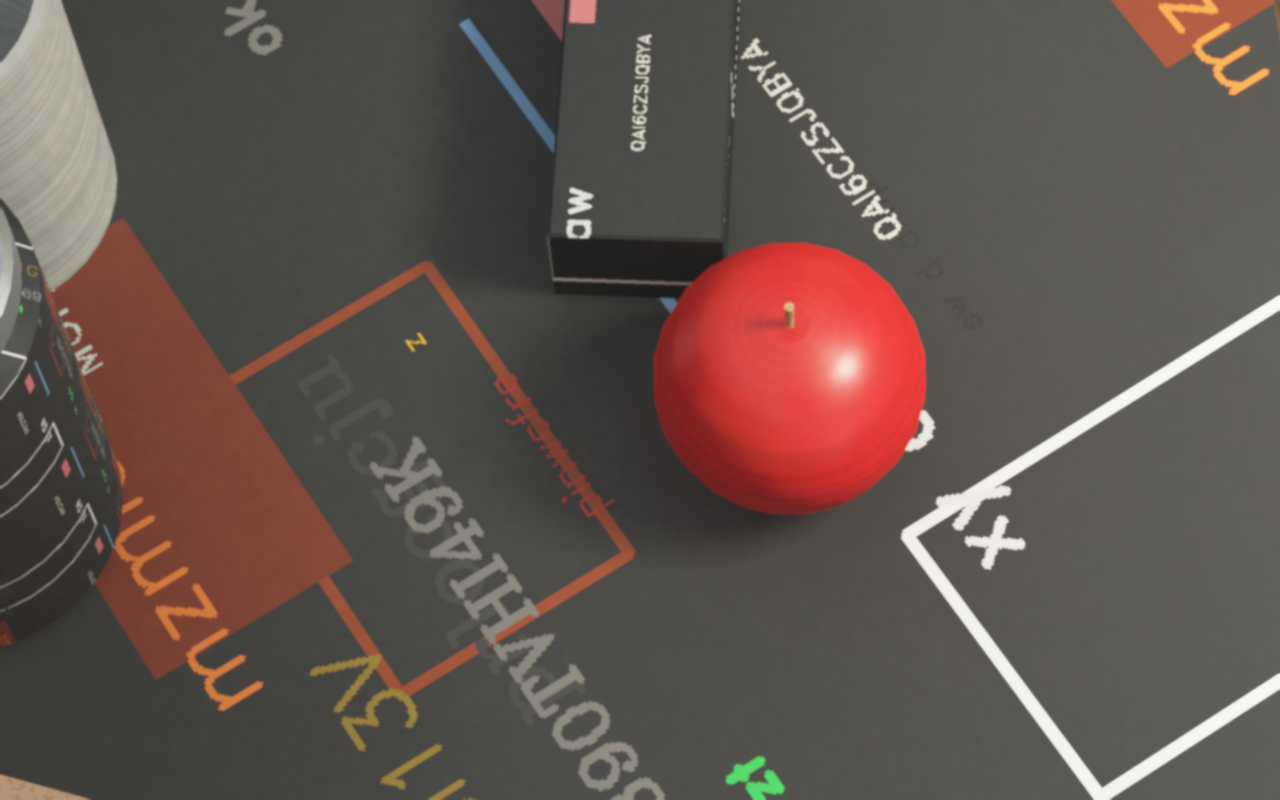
the depth at the spot at (x=192, y=129)? I need it in millimeters. No need to be exact. Use a full sentence.

From where the picture was taken, the spot at (x=192, y=129) is about 1086 mm away.

Estimate how far from the lens the spot at (x=478, y=144) is. I need it in millimeters. No need to be exact. Use a full sentence.

The distance from the camera to the spot at (x=478, y=144) is 1081 mm.

Where along the depth axis is the spot at (x=1197, y=700), counting from the camera? I need it in millimeters. No need to be exact. Use a full sentence.

Measured from the camera, the spot at (x=1197, y=700) is 1006 mm away.

Please report the distance between the lens and the spot at (x=828, y=249). I need it in millimeters. No need to be exact. Use a full sentence.

From where the picture was taken, the spot at (x=828, y=249) is about 1007 mm away.

